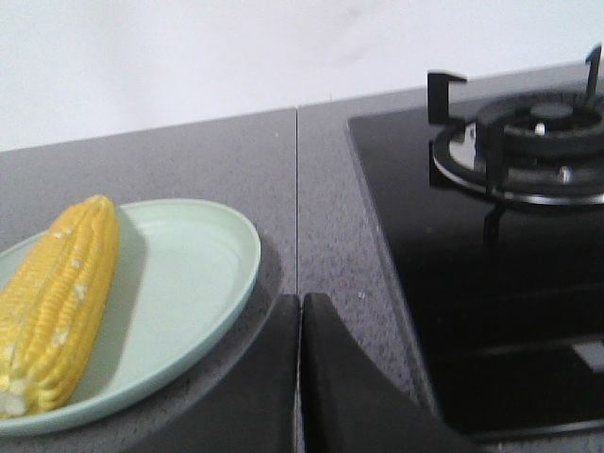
From this vantage point, how far off is the burner grate located at (528,141)?
1) 155 mm 2) 743 mm 3) 339 mm 4) 1629 mm
3
From this vantage point, how far off is the spot at (466,304)?
1) 733 mm 2) 424 mm 3) 1268 mm 4) 245 mm
4
From this vantage point, how far off is the spot at (340,330)?
1) 48 mm 2) 191 mm 3) 96 mm
3
From this vantage point, how far off is the spot at (236,219)?
1) 185 mm 2) 561 mm 3) 322 mm
3
From this vantage point, how far off is the spot at (490,427)?
1) 185 mm 2) 94 mm
1
